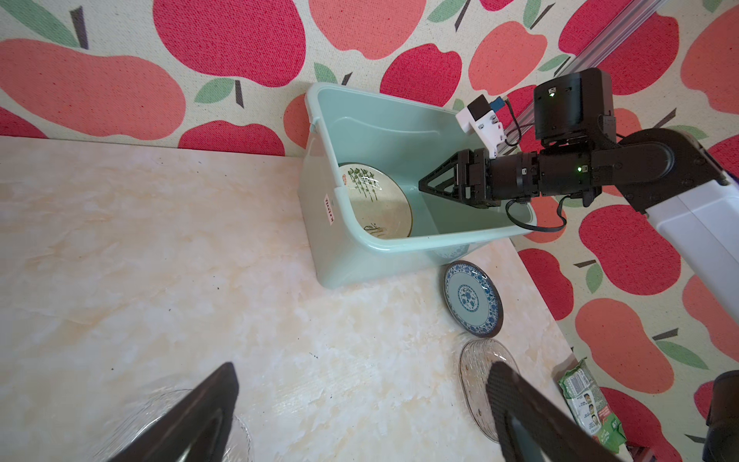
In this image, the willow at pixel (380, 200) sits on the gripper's right.
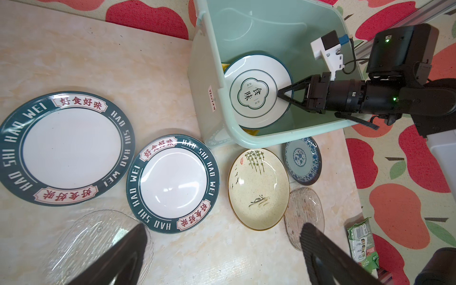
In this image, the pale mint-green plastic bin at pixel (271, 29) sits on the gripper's right.
